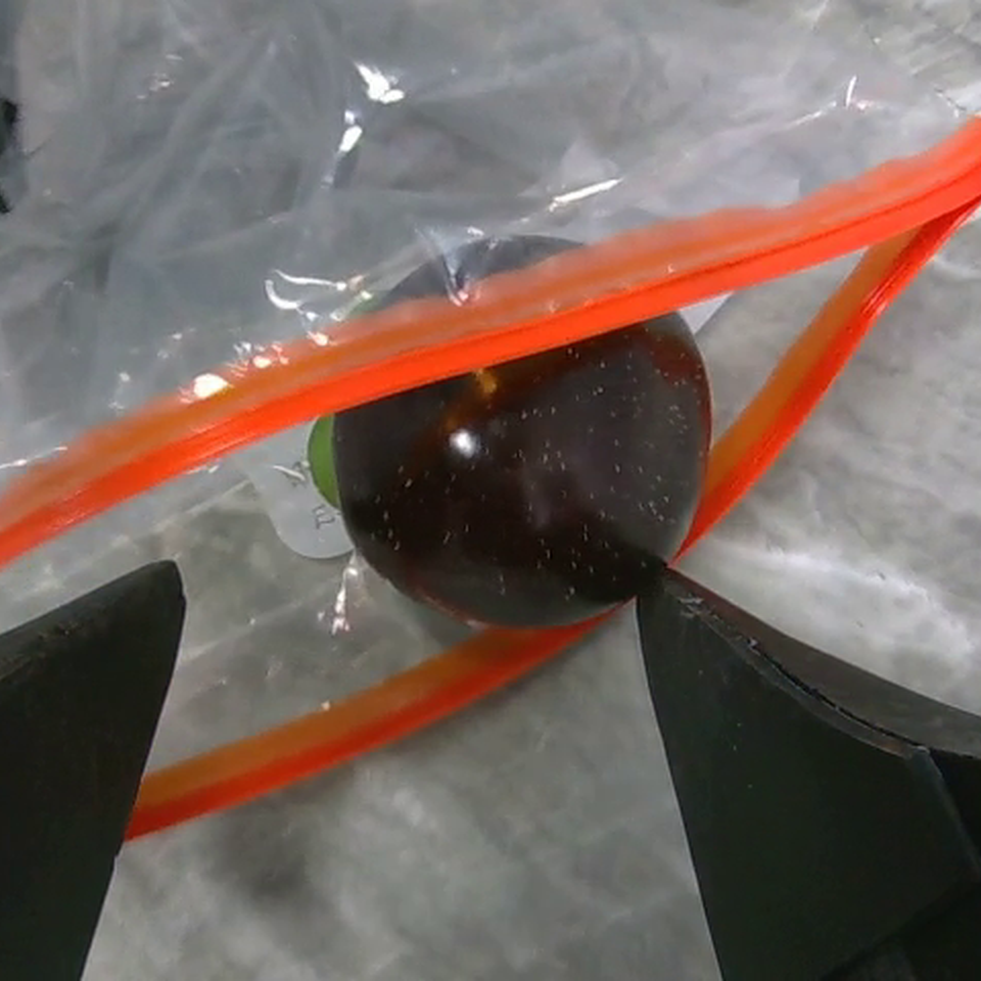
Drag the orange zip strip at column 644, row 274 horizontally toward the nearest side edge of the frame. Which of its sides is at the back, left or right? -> left
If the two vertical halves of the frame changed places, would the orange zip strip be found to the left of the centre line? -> yes
